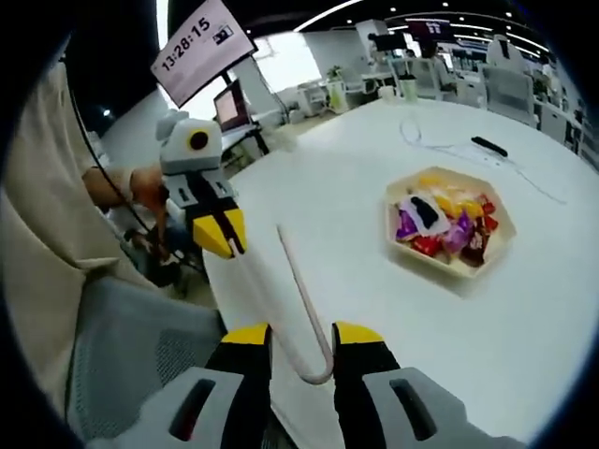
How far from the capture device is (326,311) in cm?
22.5

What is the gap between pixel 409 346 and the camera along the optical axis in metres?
0.159

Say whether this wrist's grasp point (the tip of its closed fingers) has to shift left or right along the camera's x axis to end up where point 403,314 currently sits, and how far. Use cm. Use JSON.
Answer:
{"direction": "right", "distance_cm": 10.0}

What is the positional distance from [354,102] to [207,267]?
3.990 metres

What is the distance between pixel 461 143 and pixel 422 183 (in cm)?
27.1

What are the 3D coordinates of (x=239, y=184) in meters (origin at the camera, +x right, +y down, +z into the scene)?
(-0.208, -0.153, 0.612)

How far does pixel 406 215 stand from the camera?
0.246 meters

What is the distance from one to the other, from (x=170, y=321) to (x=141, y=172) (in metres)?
0.214

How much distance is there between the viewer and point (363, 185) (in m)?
0.370

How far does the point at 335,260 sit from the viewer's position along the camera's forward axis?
0.275 meters

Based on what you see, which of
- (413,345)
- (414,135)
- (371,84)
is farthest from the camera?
(371,84)

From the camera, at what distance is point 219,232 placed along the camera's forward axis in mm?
169

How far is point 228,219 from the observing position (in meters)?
0.183

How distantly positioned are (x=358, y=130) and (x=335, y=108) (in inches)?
145.71

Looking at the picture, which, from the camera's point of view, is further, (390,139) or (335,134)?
(335,134)

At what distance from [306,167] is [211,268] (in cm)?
34.6

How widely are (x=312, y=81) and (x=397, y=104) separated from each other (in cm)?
429.3

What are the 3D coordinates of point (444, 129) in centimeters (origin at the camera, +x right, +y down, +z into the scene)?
(43.2, -31.3, 43.2)

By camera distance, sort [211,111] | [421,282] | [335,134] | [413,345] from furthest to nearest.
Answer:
[211,111], [335,134], [421,282], [413,345]

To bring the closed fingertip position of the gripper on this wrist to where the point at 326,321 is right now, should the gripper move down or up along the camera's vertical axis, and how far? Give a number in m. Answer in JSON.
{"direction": "down", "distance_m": 0.051}

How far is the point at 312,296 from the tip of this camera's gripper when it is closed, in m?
0.124

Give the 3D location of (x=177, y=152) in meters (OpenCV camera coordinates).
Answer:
(-0.139, -0.088, 0.175)

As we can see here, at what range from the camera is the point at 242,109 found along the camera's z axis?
2.321 feet

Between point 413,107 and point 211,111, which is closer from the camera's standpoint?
point 413,107

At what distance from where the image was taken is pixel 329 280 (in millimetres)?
255

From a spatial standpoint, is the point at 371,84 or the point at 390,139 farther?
the point at 371,84

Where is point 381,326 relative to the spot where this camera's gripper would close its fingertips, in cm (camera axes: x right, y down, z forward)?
(7.4, 4.9, 5.9)
